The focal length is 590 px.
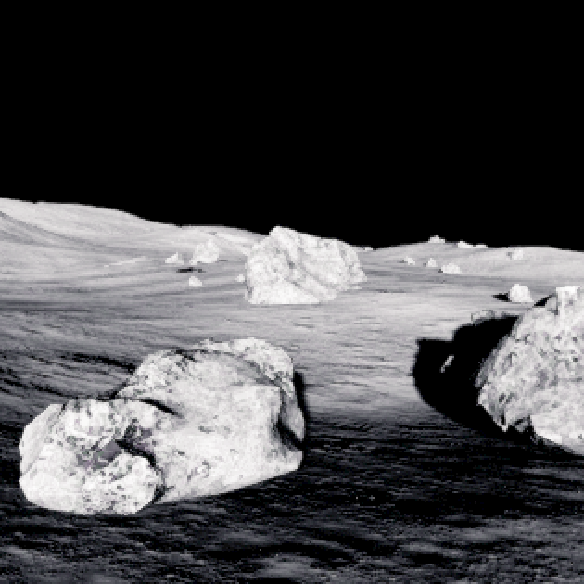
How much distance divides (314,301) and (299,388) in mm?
26813

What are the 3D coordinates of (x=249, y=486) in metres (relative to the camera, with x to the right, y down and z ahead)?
(-0.75, 3.93, 12.22)

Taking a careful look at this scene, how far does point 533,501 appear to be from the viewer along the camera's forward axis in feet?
38.8

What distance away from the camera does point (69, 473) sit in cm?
992

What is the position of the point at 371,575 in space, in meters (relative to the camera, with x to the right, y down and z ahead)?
(1.13, 3.93, 8.05)

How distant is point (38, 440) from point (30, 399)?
31.9 feet

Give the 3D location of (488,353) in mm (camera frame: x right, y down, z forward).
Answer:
(7107, 2250, 20366)

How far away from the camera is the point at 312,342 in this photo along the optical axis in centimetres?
4179

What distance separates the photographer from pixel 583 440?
14.6 meters

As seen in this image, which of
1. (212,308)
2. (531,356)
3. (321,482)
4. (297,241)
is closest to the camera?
(321,482)

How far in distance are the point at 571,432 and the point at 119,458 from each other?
11310mm

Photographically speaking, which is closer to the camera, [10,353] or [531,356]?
[531,356]

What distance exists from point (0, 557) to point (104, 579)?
147cm

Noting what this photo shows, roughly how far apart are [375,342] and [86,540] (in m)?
34.4

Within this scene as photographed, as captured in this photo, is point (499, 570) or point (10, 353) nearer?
point (499, 570)

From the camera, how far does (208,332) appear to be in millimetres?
42813

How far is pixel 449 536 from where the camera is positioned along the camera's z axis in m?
9.71

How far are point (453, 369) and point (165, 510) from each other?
1803 cm

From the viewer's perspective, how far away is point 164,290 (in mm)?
83160

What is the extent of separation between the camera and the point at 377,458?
1556cm

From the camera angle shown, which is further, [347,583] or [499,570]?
[499,570]

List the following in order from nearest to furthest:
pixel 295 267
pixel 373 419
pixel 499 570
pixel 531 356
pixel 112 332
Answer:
pixel 499 570, pixel 531 356, pixel 373 419, pixel 112 332, pixel 295 267

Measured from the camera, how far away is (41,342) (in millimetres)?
33648
